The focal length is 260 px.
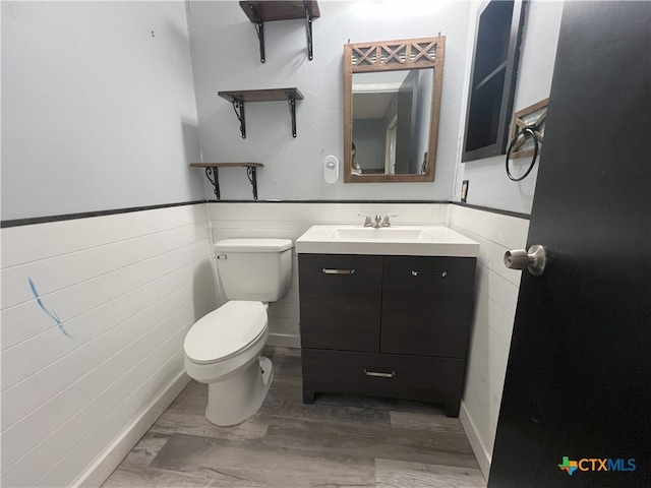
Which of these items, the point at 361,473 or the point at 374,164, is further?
the point at 374,164

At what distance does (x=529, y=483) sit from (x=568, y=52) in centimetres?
87

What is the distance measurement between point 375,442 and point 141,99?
1.87 meters

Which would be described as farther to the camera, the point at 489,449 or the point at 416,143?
the point at 416,143

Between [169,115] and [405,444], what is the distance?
6.41 ft

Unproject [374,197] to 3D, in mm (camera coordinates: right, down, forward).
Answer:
(296, -278, 1570)

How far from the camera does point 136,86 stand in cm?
115

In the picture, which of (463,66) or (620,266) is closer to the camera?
(620,266)

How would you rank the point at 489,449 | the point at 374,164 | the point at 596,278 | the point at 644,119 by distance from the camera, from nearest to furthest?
the point at 644,119 < the point at 596,278 < the point at 489,449 < the point at 374,164

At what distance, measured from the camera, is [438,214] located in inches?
60.9

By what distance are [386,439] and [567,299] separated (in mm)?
1069

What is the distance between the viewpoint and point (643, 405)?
1.12 feet

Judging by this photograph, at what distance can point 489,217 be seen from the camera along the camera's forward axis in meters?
1.05

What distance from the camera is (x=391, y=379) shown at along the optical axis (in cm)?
125

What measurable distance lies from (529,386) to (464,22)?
5.36ft

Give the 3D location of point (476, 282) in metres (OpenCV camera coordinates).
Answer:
(0.68, 0.17, 1.17)

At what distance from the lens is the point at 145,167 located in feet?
4.01

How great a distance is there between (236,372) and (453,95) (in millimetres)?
1743

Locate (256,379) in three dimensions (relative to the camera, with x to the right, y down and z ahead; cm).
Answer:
(-37, 73, 140)

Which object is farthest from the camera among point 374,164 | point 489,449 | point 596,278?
point 374,164

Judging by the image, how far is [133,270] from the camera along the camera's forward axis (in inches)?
45.1

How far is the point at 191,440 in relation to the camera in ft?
3.89

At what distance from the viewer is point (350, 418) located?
4.23 ft
